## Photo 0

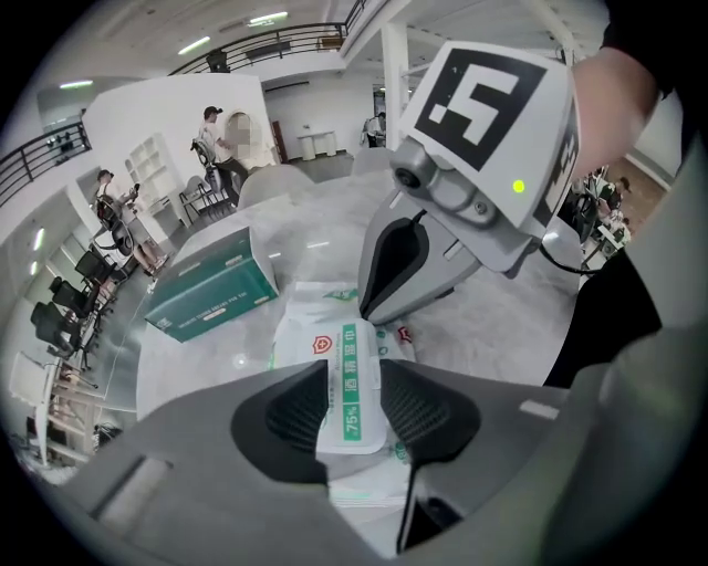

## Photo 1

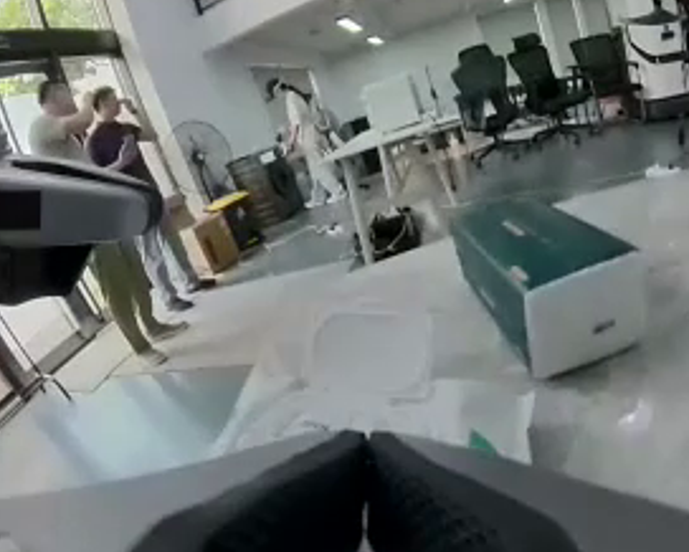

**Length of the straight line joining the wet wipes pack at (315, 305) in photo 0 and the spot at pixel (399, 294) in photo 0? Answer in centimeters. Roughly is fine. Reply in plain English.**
They're about 8 cm apart.

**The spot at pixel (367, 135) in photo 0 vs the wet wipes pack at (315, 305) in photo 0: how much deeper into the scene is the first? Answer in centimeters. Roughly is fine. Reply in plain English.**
The spot at pixel (367, 135) in photo 0 sits 351 cm further back.

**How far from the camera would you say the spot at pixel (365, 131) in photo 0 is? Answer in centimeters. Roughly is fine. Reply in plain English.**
Around 367 cm.

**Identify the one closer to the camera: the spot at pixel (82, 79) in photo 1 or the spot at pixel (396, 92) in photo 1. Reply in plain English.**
The spot at pixel (396, 92) in photo 1 sits closer.

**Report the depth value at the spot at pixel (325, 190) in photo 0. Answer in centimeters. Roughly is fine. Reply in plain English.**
The depth is 47 cm.

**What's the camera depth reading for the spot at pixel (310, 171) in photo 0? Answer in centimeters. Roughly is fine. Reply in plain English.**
It's 344 cm away.

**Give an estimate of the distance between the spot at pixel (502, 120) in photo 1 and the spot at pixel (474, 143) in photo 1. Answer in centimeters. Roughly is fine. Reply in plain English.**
About 68 cm.

